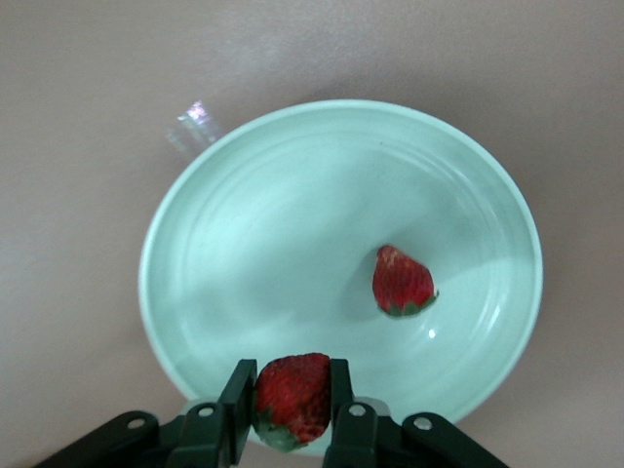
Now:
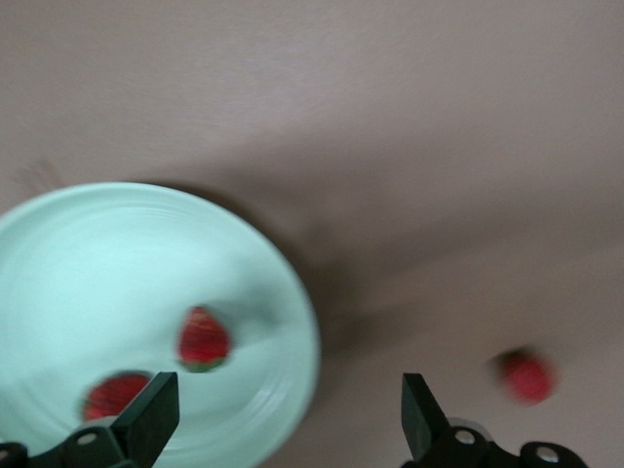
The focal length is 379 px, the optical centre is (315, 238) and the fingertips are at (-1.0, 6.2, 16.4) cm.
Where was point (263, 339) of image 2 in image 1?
[467, 268]
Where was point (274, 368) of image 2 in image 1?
[484, 297]
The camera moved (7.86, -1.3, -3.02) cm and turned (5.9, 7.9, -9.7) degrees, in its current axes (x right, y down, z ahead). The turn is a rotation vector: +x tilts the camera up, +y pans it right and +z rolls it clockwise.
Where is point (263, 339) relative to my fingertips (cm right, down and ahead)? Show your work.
In image 1: (467, 268)
Lens distortion: small
Without the rotation = (467, 268) rotated by (-5.9, -7.9, 9.7) degrees = (401, 326)
Parallax in x = 401 - 263 = 138 px
Pixels from centre = 401 - 315 = 86 px
Depth = (focal length * move right - pixels from centre * move ahead) / parallax = (379 * 7.86 - 86 * (-3.02)) / 138 = (2978.94 - (-259.72)) / 138 = 3238.66 / 138 = 23.5 cm
Right of the camera = (x - centre x) * depth / focal length = (263 - 315) * 23.5 / 379 = -3.2 cm
Down from the camera = (y - centre y) * depth / focal length = (339 - 238) * 23.5 / 379 = 6.3 cm
Offset = (right, down, depth) - fingertips = (-3.2, 6.3, 23.5) - (-1.0, 6.2, 16.4) = (-2.2, 0.1, 7.1) cm
Would closing now pinch that exact spot? no
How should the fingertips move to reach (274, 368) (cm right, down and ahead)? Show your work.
In image 1: (484, 297)
Lens distortion: small
Without the rotation = (484, 297) rotated by (-5.9, -7.9, 9.7) degrees = (413, 357)
Parallax in x = 413 - 274 = 139 px
Pixels from centre = 413 - 315 = 98 px
Depth = (focal length * move right - pixels from centre * move ahead) / parallax = (379 * 7.86 - 98 * (-3.02)) / 139 = (2978.94 - (-295.96)) / 139 = 3274.9 / 139 = 23.6 cm
Right of the camera = (x - centre x) * depth / focal length = (274 - 315) * 23.6 / 379 = -2.6 cm
Down from the camera = (y - centre y) * depth / focal length = (368 - 238) * 23.6 / 379 = 8.1 cm
Offset = (right, down, depth) - fingertips = (-2.6, 8.1, 23.6) - (-1.0, 6.2, 16.4) = (-1.6, 1.9, 7.2) cm
Would closing now pinch that exact spot? no
